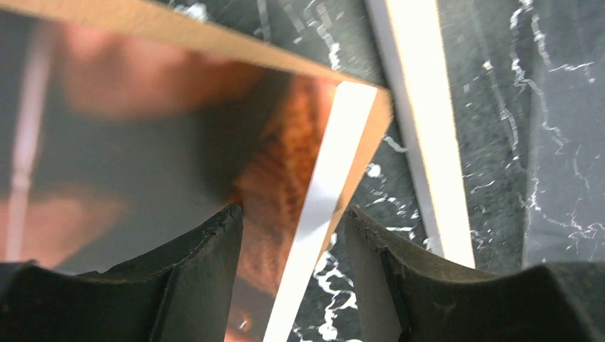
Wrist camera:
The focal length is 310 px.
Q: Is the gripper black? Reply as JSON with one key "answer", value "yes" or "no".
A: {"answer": "yes"}
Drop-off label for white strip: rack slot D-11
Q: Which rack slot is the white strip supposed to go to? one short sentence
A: The white strip goes to rack slot D-11.
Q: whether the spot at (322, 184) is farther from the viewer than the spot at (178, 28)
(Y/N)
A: Y.
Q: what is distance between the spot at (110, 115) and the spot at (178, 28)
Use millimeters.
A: 45 mm.
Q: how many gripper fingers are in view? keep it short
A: Two fingers
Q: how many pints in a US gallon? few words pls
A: 8 pints
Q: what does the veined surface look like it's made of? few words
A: Marble or similar stone
